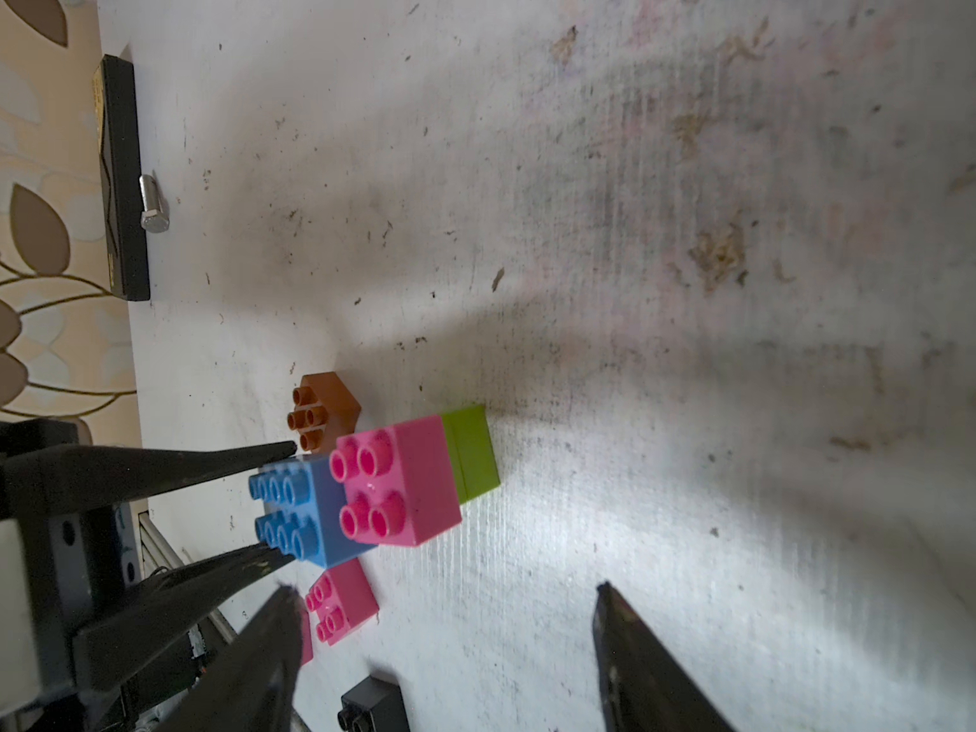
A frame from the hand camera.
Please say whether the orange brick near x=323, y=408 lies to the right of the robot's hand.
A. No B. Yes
A
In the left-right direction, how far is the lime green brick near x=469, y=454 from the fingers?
0.3 inches to the right
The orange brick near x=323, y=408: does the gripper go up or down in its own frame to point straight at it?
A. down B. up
A
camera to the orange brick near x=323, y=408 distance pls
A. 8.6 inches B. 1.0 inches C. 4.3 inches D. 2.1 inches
A
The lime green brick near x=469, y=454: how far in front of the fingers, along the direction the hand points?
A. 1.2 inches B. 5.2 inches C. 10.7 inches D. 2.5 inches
D
